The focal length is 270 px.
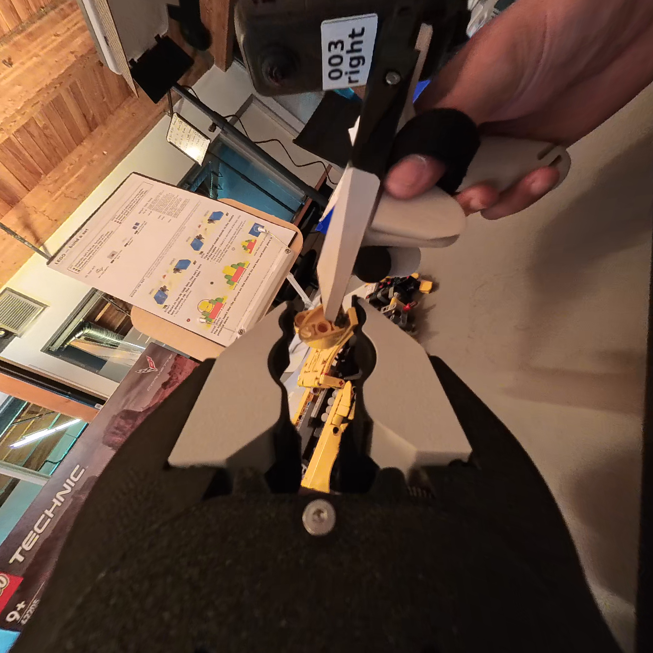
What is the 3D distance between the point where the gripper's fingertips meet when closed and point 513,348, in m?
0.125

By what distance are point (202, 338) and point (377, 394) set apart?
0.499 m

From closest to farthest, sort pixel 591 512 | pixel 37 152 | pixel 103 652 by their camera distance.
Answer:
pixel 103 652, pixel 591 512, pixel 37 152

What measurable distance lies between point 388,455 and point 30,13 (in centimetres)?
418.3

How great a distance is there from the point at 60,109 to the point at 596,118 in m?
4.522

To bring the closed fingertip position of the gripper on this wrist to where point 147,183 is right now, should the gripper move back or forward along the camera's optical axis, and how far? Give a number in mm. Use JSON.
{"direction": "forward", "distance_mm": 484}

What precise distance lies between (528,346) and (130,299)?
2.043ft

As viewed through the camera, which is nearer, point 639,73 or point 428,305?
point 639,73

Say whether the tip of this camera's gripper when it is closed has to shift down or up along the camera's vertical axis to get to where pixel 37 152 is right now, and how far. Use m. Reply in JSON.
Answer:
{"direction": "up", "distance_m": 1.843}

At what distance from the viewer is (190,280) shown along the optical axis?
1.801ft

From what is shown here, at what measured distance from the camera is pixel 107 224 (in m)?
0.599

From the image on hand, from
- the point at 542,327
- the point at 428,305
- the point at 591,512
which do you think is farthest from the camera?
the point at 428,305

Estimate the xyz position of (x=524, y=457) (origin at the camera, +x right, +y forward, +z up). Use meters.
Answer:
(0.046, 0.064, -0.031)

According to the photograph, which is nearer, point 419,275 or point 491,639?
point 491,639

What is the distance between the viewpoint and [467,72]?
0.116 metres

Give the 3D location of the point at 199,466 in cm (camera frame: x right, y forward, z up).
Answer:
(-2.9, 6.2, -3.1)

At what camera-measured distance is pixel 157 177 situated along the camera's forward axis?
374.1 centimetres

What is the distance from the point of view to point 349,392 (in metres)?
0.232

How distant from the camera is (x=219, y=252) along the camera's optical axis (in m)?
0.570

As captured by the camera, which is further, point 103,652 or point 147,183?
point 147,183

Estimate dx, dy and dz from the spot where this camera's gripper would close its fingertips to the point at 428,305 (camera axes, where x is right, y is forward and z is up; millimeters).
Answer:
(105, 128, 7)

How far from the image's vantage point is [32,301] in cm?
303.6

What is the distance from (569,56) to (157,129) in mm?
5119

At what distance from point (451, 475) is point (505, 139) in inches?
6.56

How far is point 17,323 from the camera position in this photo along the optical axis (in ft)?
9.750

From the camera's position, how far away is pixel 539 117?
0.444ft

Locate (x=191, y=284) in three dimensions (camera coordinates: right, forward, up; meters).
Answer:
(-0.270, 0.547, 0.084)
